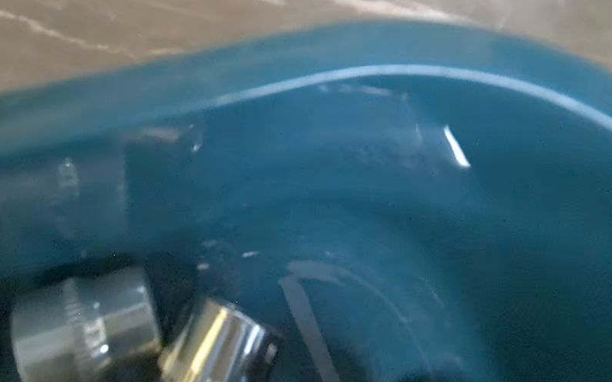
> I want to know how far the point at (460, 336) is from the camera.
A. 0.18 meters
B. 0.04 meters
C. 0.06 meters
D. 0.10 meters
D. 0.10 meters
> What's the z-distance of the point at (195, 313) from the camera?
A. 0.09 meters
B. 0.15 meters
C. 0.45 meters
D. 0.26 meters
A. 0.09 meters
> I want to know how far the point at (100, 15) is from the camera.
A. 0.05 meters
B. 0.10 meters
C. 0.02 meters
B. 0.10 meters
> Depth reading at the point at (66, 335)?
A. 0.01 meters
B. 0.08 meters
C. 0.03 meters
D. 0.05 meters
B. 0.08 meters
